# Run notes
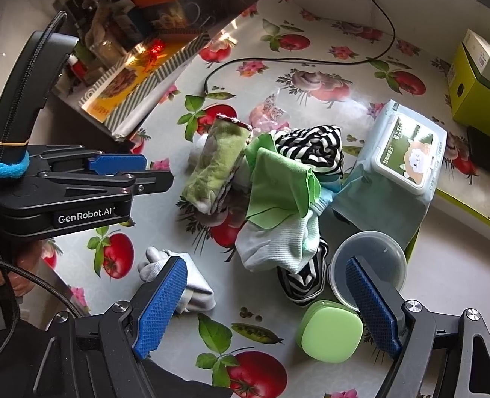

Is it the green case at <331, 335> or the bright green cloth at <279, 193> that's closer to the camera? The green case.
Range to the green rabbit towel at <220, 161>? 24.6 cm.
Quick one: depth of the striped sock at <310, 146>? 21.9 cm.
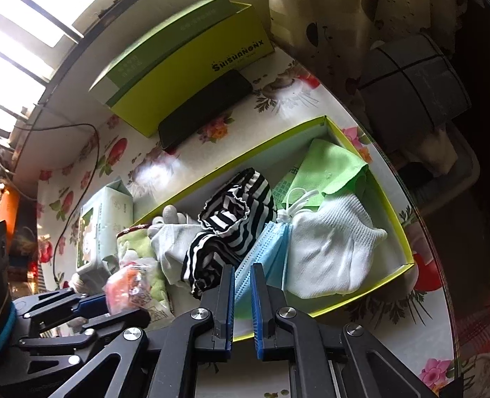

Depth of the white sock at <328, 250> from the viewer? 14.5 cm.
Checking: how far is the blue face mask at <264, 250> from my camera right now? 15.5 cm.
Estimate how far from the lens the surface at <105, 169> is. 40.1 cm.
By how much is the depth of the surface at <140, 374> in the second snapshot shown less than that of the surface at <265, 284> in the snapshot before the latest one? 19.1 cm.
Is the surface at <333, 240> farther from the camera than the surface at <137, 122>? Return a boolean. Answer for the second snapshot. False
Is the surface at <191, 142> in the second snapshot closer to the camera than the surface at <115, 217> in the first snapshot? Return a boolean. False
